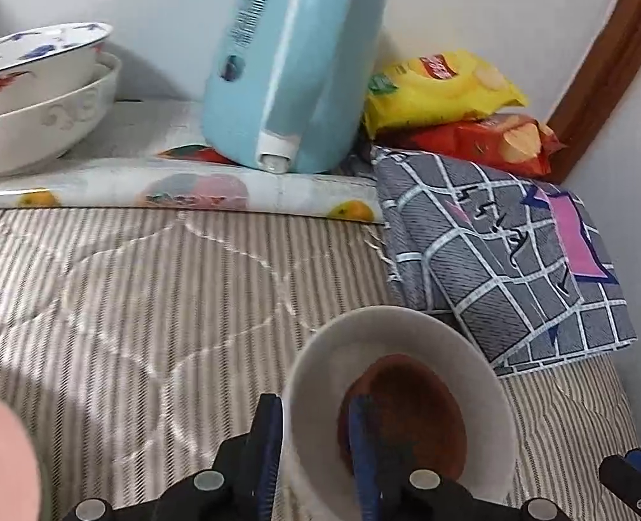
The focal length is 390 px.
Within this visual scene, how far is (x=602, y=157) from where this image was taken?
457 millimetres

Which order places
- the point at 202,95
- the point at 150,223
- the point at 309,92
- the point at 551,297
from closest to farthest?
1. the point at 309,92
2. the point at 150,223
3. the point at 551,297
4. the point at 202,95

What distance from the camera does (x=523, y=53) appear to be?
1.399 ft

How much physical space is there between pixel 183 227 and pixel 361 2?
0.706 ft

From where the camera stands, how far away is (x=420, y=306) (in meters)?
0.267

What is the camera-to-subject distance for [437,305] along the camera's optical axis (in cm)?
27.2

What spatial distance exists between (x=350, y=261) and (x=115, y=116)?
286 millimetres

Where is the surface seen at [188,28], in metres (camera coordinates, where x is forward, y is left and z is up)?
(0.347, 0.137, 0.252)

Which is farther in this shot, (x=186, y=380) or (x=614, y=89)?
(x=614, y=89)

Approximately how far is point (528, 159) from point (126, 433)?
1.226ft

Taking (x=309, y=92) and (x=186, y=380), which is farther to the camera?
(x=309, y=92)

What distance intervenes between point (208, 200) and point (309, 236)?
0.267 ft

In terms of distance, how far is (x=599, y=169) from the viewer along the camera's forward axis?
0.465 m

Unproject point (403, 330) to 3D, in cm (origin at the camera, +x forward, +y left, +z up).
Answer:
(20.2, -4.4, -3.7)

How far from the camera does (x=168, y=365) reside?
0.205 m

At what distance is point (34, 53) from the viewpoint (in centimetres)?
28.1

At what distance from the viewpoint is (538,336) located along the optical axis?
291 mm
